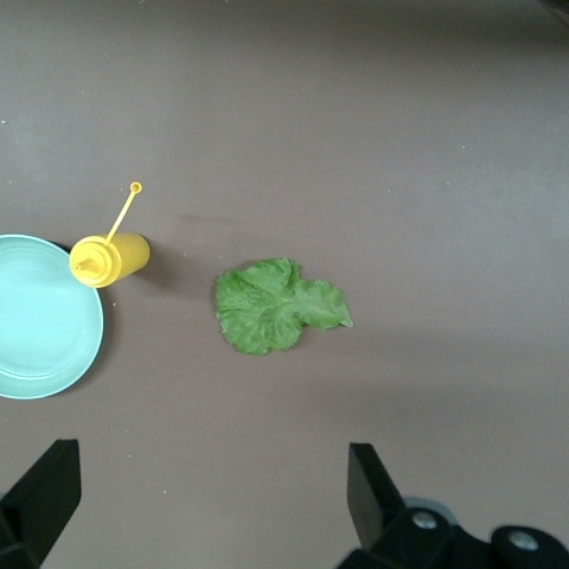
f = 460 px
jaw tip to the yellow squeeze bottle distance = 27.8 centimeters
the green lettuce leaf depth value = 55.6 centimeters
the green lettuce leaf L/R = Right
